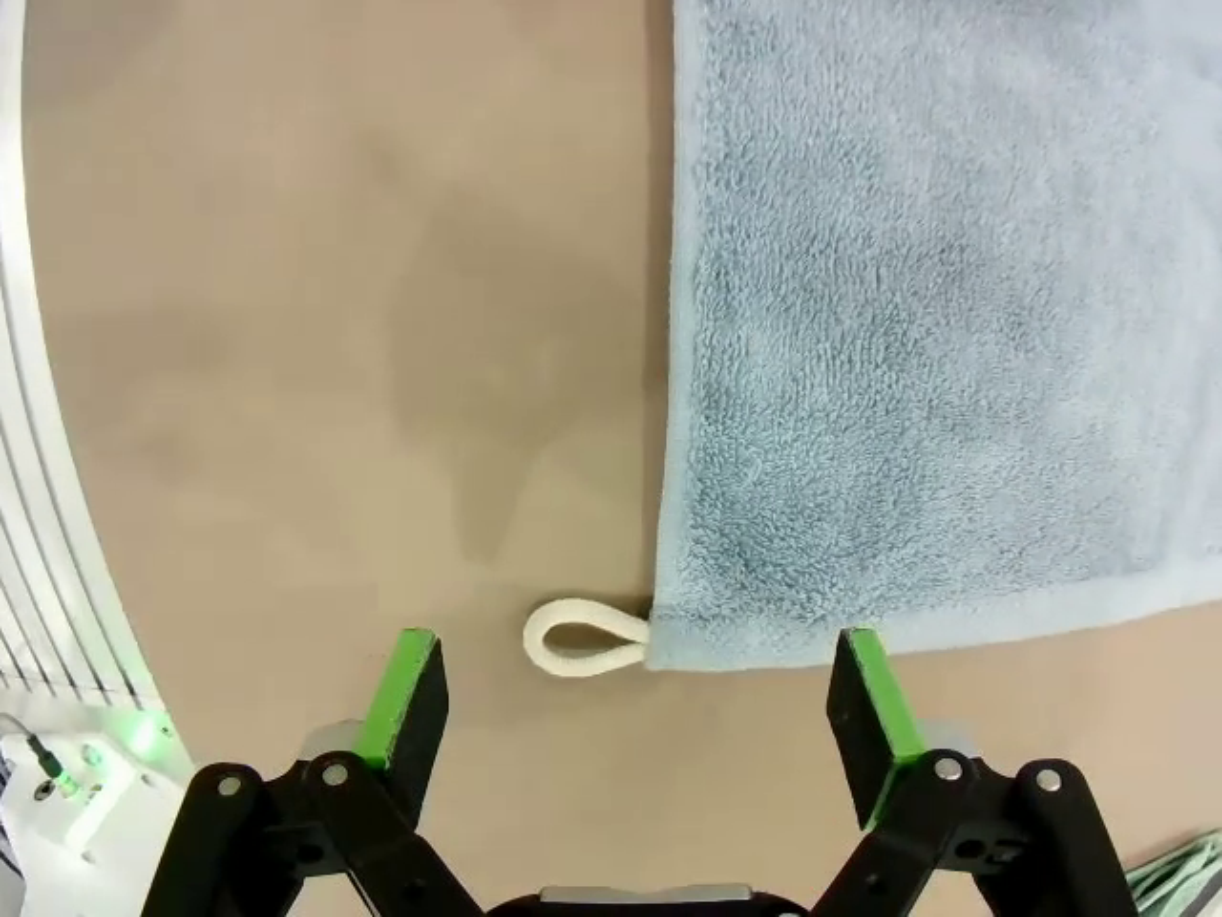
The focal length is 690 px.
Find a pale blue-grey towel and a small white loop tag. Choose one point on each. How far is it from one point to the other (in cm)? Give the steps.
Pale blue-grey towel: at (944, 438), depth ≈ 15.8 cm
Small white loop tag: at (587, 612), depth ≈ 17.1 cm
Difference in the image plane ≈ 9.8 cm
Depth difference = 17.1 - 15.8 = 1.3 cm
Total distance = √(difference in the image plane² + depth difference²) = √(9.8² + 1.3²) = 9.9 cm
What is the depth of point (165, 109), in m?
0.12
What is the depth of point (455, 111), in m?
0.13
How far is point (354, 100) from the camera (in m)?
0.12
